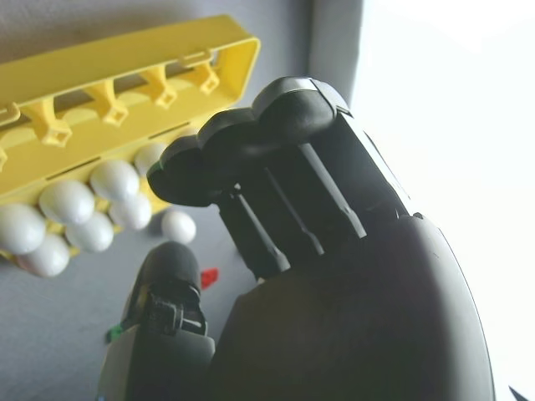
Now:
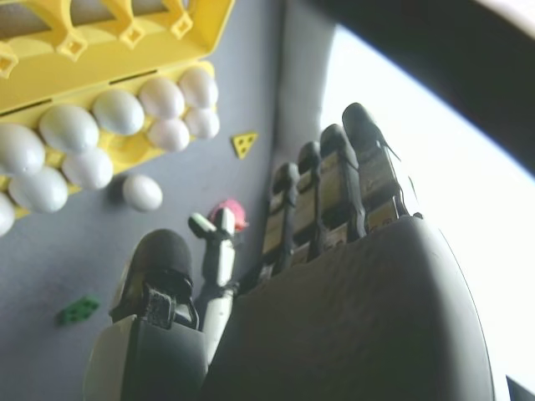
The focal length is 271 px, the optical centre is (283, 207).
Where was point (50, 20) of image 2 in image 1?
[97, 96]
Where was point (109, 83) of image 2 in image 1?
[148, 138]
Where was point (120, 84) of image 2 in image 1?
[158, 138]
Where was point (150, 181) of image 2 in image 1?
[186, 217]
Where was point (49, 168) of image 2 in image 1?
[98, 213]
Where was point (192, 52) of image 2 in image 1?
[221, 101]
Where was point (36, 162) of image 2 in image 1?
[86, 213]
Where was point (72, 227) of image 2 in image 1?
[117, 259]
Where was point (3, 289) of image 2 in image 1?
[59, 314]
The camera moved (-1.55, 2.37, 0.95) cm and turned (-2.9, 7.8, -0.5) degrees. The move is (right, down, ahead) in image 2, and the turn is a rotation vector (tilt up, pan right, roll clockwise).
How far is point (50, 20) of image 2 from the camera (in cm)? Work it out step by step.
In image 1: (97, 96)
Lens distortion: too large to triangulate
Depth ≈ 15.8 cm
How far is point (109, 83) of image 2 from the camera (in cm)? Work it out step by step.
In image 1: (148, 138)
Lens distortion: small
Without the rotation = (148, 138) rotated by (2.9, -7.8, 0.5) degrees = (96, 115)
Parallax in y = 115 - 83 = 32 px
Pixels from centre = 115 - 207 = -92 px
Depth = (focal length * move down - pixels from centre * move ahead) / parallax = (271 * 2.37 - (-92) * 0.95) / 32 = (642.27 - (-87.4)) / 32 = 729.67 / 32 = 22.8 cm
